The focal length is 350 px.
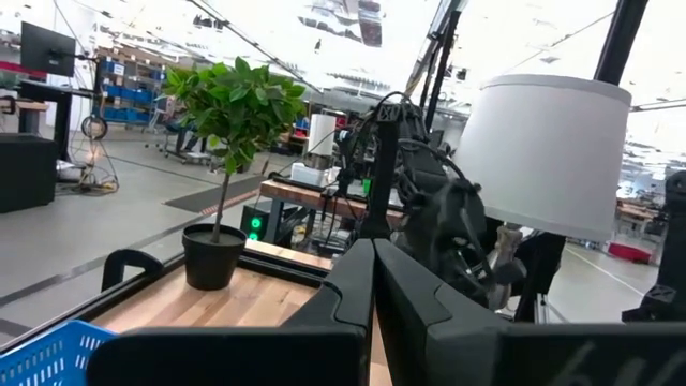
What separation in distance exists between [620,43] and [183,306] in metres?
0.88

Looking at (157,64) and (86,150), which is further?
(157,64)

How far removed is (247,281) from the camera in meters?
0.73

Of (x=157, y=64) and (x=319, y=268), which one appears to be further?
(x=157, y=64)

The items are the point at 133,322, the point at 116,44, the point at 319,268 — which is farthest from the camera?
the point at 116,44

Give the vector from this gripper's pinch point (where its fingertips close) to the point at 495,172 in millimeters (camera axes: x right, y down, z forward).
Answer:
(203, -53, 382)

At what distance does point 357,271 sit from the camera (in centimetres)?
8.0

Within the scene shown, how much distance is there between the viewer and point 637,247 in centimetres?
503.3

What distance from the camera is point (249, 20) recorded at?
5.18m

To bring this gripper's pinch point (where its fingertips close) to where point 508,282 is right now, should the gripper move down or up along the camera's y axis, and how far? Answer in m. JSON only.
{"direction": "down", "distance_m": 0.095}

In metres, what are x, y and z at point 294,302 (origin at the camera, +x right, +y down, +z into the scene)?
(-0.102, 0.213, 0.691)

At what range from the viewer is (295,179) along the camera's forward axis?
81.78 inches

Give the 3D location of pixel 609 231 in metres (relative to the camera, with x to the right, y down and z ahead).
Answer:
(0.372, 0.049, 0.483)

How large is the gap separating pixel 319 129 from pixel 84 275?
1785 millimetres

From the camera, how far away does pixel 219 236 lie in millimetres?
686

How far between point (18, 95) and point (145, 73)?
97.64 inches

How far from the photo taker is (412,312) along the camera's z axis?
67 millimetres

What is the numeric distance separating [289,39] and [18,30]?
3.09 meters

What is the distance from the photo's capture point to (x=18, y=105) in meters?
3.10

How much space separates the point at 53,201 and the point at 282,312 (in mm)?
3747

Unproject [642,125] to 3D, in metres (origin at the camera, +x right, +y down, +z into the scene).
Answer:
(3.910, -0.921, 4.511)

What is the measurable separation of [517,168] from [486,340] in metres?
0.49

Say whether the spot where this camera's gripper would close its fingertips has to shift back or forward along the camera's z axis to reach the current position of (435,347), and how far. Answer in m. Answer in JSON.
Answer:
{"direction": "back", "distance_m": 0.053}

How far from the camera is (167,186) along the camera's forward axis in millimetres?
4678

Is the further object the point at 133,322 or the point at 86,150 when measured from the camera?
the point at 86,150

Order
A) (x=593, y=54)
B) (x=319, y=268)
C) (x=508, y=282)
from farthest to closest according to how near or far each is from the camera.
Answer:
(x=593, y=54)
(x=319, y=268)
(x=508, y=282)

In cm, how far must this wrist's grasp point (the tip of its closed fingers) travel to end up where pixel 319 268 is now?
74.8
